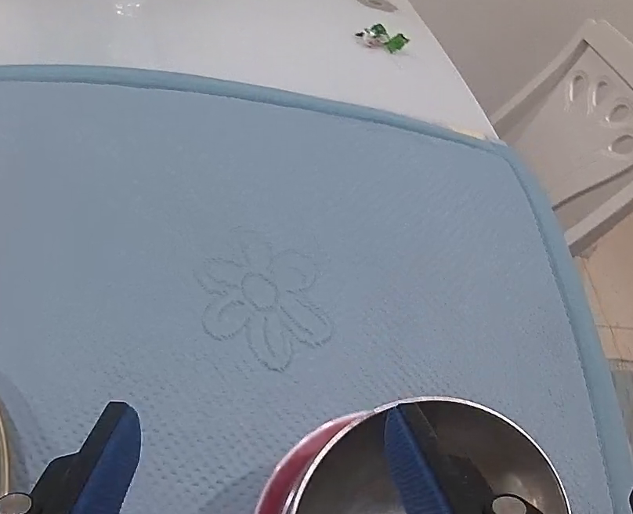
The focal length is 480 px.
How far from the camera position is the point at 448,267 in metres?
0.378

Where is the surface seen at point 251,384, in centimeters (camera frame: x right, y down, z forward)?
(-3.8, 7.4, 27.4)

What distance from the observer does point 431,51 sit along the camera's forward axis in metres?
0.716

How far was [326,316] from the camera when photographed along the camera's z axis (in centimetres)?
31.8

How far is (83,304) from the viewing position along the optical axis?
277 mm

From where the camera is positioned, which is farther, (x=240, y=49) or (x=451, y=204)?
(x=240, y=49)

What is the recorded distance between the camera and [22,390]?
23.0cm

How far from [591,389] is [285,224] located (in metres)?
0.279

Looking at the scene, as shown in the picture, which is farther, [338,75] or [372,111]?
[338,75]

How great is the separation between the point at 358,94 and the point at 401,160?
0.136 m

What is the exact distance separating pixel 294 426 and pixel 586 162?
0.708 meters

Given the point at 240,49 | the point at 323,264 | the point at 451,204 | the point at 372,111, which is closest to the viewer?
the point at 323,264

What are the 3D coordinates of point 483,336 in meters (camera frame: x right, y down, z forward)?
(0.126, 0.057, 0.342)

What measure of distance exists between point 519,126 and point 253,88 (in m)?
0.644

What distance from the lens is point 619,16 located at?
97.6 centimetres

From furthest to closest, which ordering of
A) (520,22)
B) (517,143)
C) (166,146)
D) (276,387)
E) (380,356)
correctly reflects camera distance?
(520,22) → (517,143) → (166,146) → (380,356) → (276,387)

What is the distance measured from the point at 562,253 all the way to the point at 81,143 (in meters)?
0.453

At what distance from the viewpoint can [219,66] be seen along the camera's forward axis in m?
0.516

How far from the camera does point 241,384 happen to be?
272 millimetres

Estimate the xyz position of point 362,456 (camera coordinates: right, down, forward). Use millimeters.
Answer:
(19, 75, 172)

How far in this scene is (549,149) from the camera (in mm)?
800

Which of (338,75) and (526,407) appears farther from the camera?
(338,75)

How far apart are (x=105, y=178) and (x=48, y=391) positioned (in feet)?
0.595
